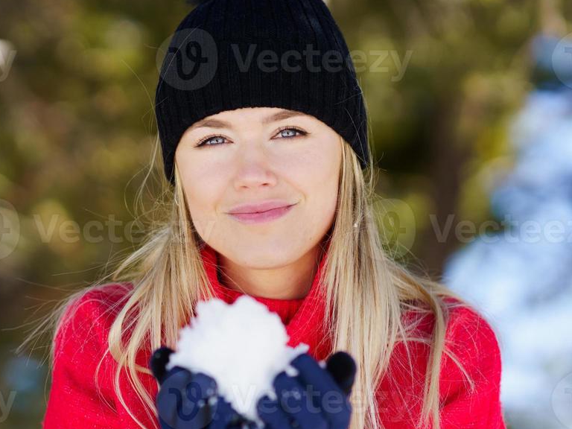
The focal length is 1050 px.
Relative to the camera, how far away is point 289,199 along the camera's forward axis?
8.00 feet

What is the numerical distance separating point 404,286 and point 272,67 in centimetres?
69

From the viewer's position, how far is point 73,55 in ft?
24.0

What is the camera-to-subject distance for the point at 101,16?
7216mm

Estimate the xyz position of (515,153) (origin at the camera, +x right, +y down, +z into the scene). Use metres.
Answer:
(1.86, -0.49, 8.70)

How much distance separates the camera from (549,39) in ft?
24.7

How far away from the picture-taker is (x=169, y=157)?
281cm

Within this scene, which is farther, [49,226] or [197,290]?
[49,226]

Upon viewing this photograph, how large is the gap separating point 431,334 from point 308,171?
21.4 inches

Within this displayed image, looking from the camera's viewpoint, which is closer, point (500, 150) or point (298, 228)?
point (298, 228)

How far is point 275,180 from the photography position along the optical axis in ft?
7.93

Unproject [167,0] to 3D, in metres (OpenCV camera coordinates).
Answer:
(-0.78, -1.40, 6.93)

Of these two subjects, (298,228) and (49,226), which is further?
(49,226)

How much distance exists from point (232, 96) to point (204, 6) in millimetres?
329

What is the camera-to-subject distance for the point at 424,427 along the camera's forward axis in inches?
97.6

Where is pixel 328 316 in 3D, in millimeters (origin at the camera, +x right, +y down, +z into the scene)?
(102, 249, 2562)

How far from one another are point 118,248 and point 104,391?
15.7ft

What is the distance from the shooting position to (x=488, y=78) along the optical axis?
6980mm

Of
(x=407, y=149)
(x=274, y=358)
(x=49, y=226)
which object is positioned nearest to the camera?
(x=274, y=358)

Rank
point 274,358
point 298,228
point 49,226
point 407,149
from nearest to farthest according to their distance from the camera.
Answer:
point 274,358 < point 298,228 < point 49,226 < point 407,149

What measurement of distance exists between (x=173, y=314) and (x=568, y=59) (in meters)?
5.84

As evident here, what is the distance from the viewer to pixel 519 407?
10.0 meters

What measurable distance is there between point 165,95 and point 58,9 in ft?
16.3
